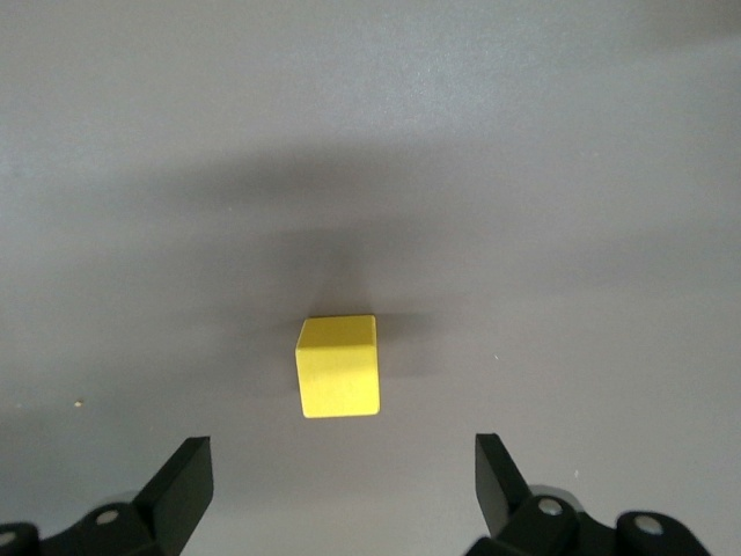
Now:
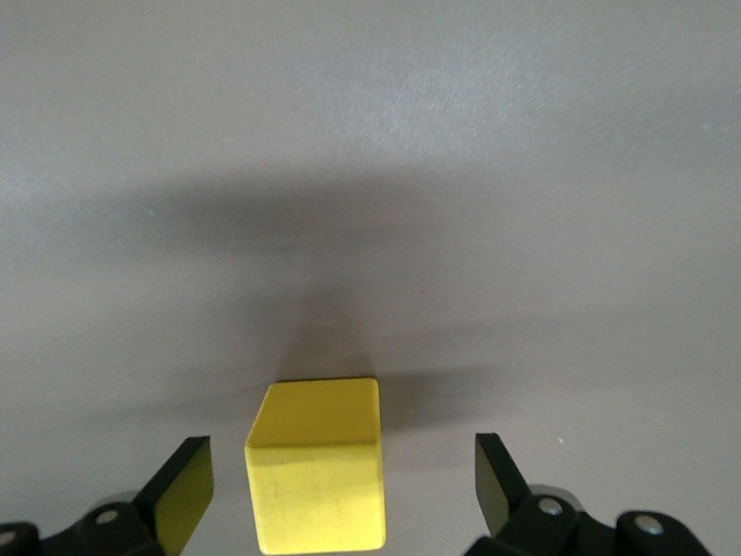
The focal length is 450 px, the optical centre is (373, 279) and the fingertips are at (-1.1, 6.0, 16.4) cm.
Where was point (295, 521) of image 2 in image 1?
[325, 395]
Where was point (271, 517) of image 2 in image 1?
[311, 393]
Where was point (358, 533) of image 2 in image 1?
[363, 403]
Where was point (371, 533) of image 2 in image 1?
[370, 404]
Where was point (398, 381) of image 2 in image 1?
[391, 317]
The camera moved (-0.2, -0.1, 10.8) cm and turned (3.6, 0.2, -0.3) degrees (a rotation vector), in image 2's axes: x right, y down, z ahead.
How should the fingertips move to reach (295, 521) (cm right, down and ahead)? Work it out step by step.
In image 1: (325, 395)
Lens distortion: small
Without the rotation = (325, 395) rotated by (-3.6, -0.2, 0.3) degrees = (322, 425)
Shift in y = 425 - 521 = -96 px
Pixels from centre = 425 - 279 = 146 px
Depth = (focal length * move down - pixels from centre * move ahead) / shift = (450 * (-0.1) - 146 * 10.8) / (-96) = (-45 - 1576.8) / (-96) = -1621.8 / (-96) = 16.9 cm
Right of the camera = (x - centre x) * depth / focal length = (295 - 373) * 16.9 / 450 = -2.9 cm
Down from the camera = (y - centre y) * depth / focal length = (521 - 279) * 16.9 / 450 = 9.1 cm
Offset = (right, down, depth) - fingertips = (-2.9, 9.1, 16.9) - (-1.1, 6.0, 16.4) = (-1.8, 3.1, 0.5) cm
Is that point where the fingertips would close? no
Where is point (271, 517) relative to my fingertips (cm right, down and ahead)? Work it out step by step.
In image 1: (311, 393)
Lens distortion: small
Without the rotation = (311, 393) rotated by (-3.6, -0.2, 0.3) degrees = (308, 423)
Shift in y = 423 - 517 = -94 px
Pixels from centre = 423 - 279 = 144 px
Depth = (focal length * move down - pixels from centre * move ahead) / shift = (450 * (-0.1) - 144 * 10.8) / (-94) = (-45 - 1555.2) / (-94) = -1600.2 / (-94) = 17.0 cm
Right of the camera = (x - centre x) * depth / focal length = (271 - 373) * 17.0 / 450 = -3.9 cm
Down from the camera = (y - centre y) * depth / focal length = (517 - 279) * 17.0 / 450 = 9.0 cm
Offset = (right, down, depth) - fingertips = (-3.9, 9.0, 17.0) - (-1.1, 6.0, 16.4) = (-2.8, 3.0, 0.6) cm
Is that point where the fingertips would close? no
